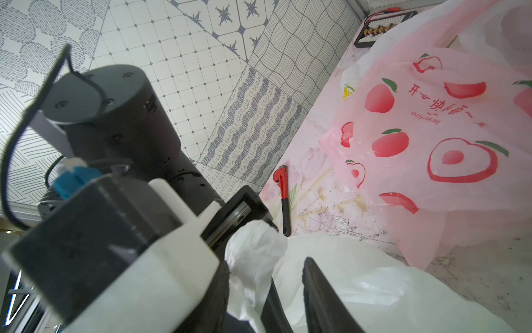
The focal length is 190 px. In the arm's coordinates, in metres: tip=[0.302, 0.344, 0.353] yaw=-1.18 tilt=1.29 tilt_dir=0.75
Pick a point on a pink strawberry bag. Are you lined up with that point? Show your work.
Pink strawberry bag: pixel (427, 141)
Spot straight below the gripper: (422, 297)
Offset right in the image ≈ 0.083 m
Offset up in the image ≈ 0.172 m
Image right, in the arm's axes = (cos(yaw), sin(yaw)) = (cos(-1.18), sin(-1.18)) = (0.381, -0.925)
Image up, in the arm's axes = (-sin(yaw), cos(yaw)) = (0.925, 0.381)
Move = offset right × image right + offset up × image up = 0.083 × (0.381, -0.925) + 0.172 × (0.925, 0.381) = (0.191, -0.011) m
Target = tip + move = (0.302, 0.344) + (0.191, -0.011) = (0.493, 0.333) m
Length of the move = √(0.191² + (-0.011)²) = 0.191 m
Lined up (within 0.02 m)? 0.191 ≥ 0.02, so no
